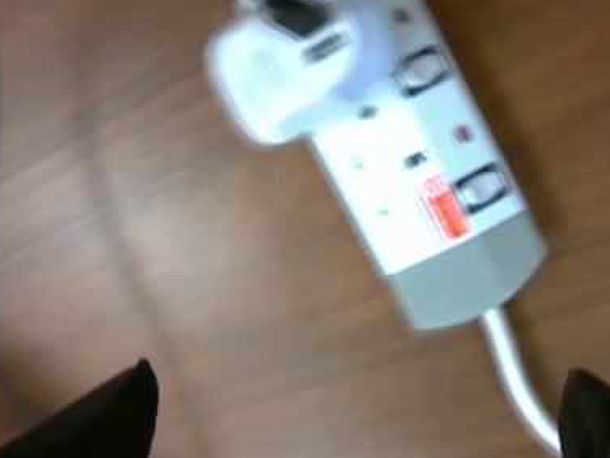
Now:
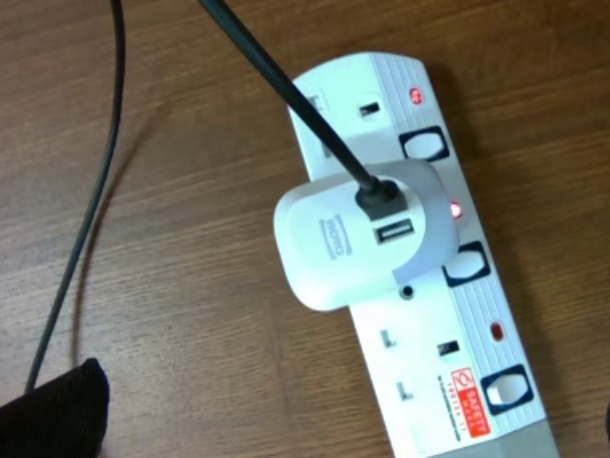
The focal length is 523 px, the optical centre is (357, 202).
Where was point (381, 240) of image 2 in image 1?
[316, 60]
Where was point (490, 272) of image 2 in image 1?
[451, 75]
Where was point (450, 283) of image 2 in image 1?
[407, 94]
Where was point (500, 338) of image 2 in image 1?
[467, 140]
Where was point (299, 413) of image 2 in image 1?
[299, 248]
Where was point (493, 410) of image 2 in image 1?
[470, 210]
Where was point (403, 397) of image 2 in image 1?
[379, 214]
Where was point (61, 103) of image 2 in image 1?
[8, 0]
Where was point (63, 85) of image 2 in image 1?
out of view
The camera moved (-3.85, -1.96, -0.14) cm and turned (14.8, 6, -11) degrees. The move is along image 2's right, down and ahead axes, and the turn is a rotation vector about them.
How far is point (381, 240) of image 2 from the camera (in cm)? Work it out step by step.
Same point in image 1: (316, 60)
Lens distortion: small
With the camera's turn undone = (316, 60) rotated by (-14.8, -6, 11) degrees = (277, 187)
Parallax in x = 277 - 381 = -104 px
Pixels from centre = 277 - 357 = -80 px
Depth = (focal length × move right - pixels from centre × move ahead) / parallax = (523 × (-3.85) - (-80) × (-0.14)) / (-104) = (-2013.55 - 11.2) / (-104) = -2024.75 / (-104) = 19.5 cm
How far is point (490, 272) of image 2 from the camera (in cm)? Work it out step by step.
Same point in image 1: (451, 75)
Lens distortion: small
With the camera's turn undone = (451, 75) rotated by (-14.8, -6, 11) degrees = (403, 227)
Parallax in x = 403 - 490 = -87 px
Pixels from centre = 403 - 357 = 46 px
Depth = (focal length × move right - pixels from centre × move ahead) / parallax = (523 × (-3.85) - 46 × (-0.14)) / (-87) = (-2013.55 - (-6.44)) / (-87) = -2007.11 / (-87) = 23.1 cm
